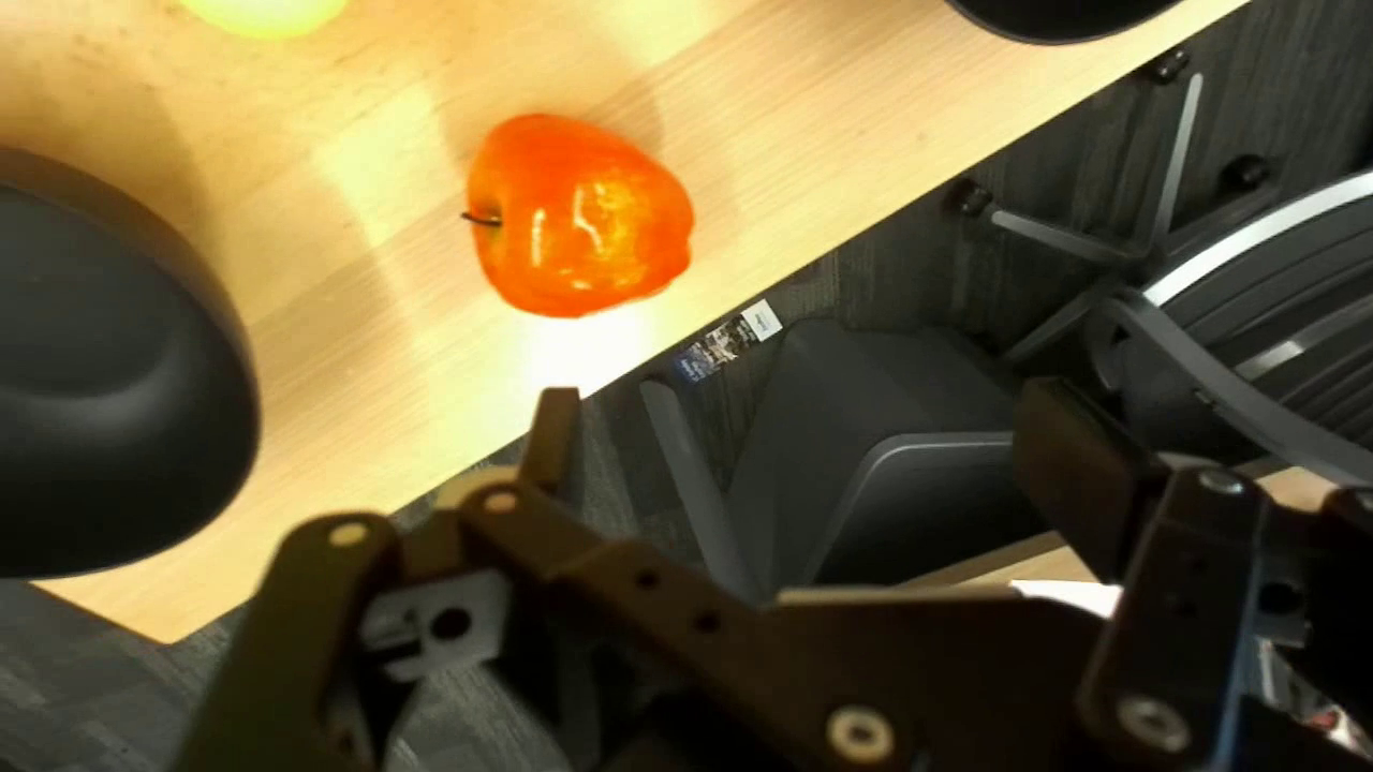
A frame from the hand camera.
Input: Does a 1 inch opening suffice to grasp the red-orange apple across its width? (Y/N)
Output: N
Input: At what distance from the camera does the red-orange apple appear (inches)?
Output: 10.4 inches
